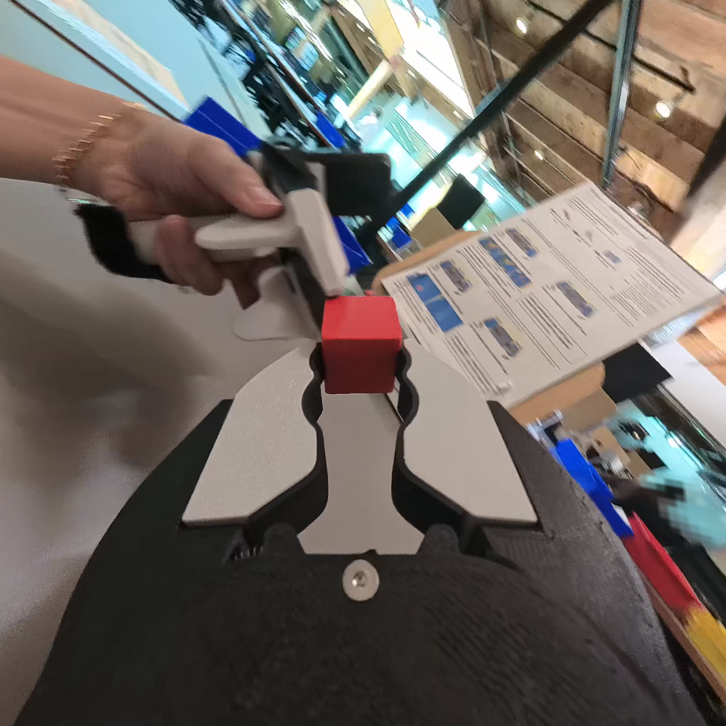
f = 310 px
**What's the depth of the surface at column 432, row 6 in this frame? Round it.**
155 in

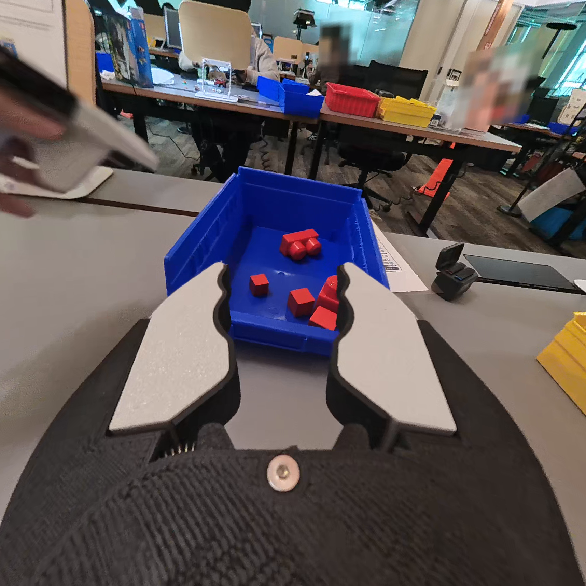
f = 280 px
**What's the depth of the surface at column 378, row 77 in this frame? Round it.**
83 in

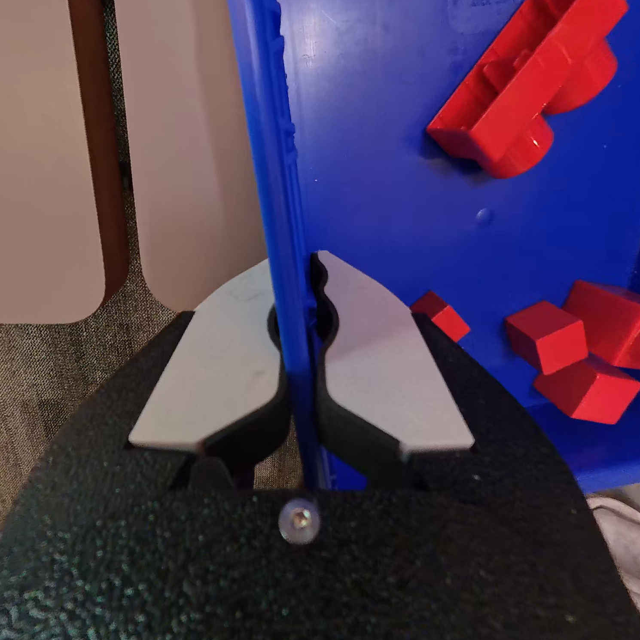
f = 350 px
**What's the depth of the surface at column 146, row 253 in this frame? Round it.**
6 in

